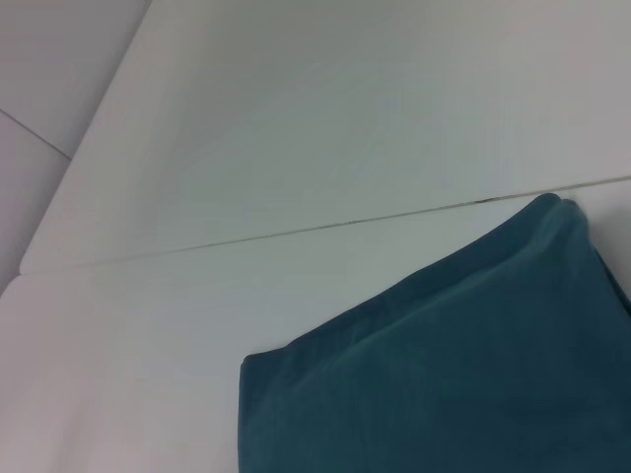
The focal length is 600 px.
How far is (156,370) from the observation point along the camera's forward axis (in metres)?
0.536

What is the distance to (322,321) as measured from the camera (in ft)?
1.465

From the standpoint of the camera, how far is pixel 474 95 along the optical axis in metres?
0.474

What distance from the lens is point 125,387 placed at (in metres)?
0.550

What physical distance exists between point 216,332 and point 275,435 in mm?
125

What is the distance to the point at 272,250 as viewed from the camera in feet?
1.725

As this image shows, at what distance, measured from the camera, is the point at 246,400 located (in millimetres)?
452

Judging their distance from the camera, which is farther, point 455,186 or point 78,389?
point 78,389

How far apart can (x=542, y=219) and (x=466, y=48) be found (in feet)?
0.647

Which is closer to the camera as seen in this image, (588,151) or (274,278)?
(588,151)

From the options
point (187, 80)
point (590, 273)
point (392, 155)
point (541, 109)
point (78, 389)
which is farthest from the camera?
point (187, 80)

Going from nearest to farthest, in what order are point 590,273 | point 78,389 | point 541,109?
point 590,273
point 541,109
point 78,389

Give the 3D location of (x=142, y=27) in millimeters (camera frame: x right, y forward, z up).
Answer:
(-316, 1065, 374)

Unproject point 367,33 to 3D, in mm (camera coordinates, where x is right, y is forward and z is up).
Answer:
(47, 615, 210)

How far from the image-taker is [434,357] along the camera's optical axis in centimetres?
37.6

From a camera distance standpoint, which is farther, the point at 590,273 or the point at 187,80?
the point at 187,80

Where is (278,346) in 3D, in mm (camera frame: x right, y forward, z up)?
(-33, 461, -83)

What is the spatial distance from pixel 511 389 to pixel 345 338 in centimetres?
12.7

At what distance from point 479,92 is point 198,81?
451 millimetres

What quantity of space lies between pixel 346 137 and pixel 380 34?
0.129 metres

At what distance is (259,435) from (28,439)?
311 mm

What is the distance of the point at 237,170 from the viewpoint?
0.630m

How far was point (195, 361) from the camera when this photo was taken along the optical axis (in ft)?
1.675
